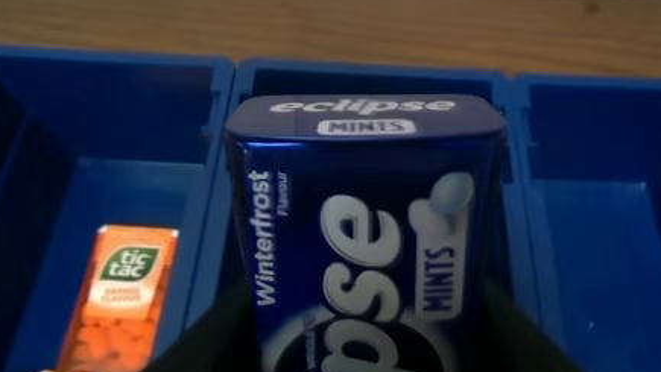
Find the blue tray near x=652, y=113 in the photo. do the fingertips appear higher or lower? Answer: In the photo, the fingertips appear lower than the blue tray near x=652, y=113.
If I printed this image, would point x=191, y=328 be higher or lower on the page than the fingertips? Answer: Point x=191, y=328 is lower in the image.
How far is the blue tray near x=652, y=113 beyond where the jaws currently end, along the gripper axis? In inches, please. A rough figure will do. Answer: About 4 in, forward only.
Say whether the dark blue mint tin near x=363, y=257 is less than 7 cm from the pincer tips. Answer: yes
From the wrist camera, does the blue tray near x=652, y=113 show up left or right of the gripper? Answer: My answer: right.
